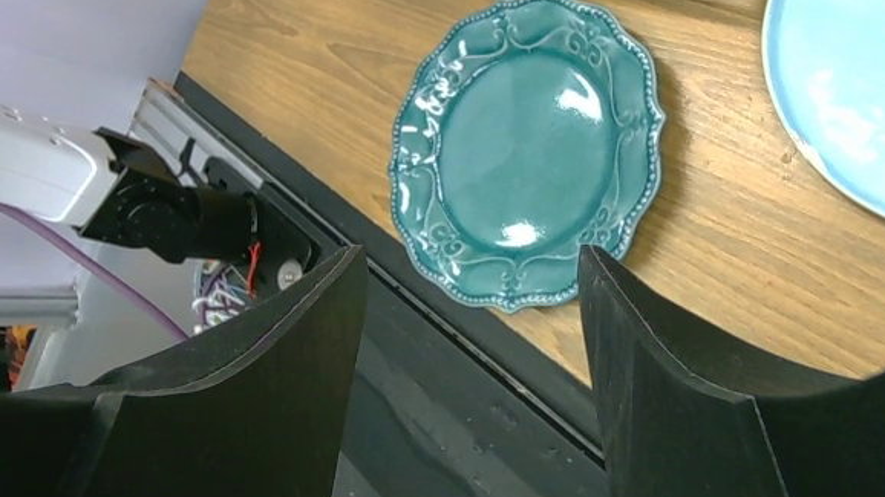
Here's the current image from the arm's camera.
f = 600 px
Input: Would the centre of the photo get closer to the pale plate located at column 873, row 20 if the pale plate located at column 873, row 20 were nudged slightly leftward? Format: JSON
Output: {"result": "yes"}
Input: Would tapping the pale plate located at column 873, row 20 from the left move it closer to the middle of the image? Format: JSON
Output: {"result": "no"}
